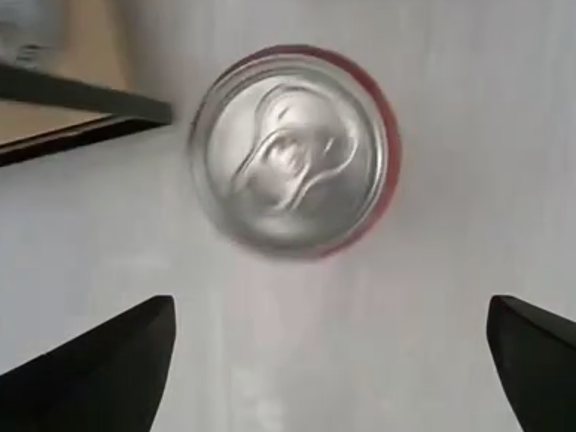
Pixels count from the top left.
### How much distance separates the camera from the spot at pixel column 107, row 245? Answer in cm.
Maybe 26.7 centimeters.

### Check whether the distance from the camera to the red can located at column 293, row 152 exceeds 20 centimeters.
nope

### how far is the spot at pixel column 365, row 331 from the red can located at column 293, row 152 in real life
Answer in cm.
approx 15.9 centimeters

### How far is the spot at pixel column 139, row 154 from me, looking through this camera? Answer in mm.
I'd estimate 258 millimeters.

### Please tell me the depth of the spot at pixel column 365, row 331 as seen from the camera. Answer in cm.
About 25.7 centimeters from the camera.

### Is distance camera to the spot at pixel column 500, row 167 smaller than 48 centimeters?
yep

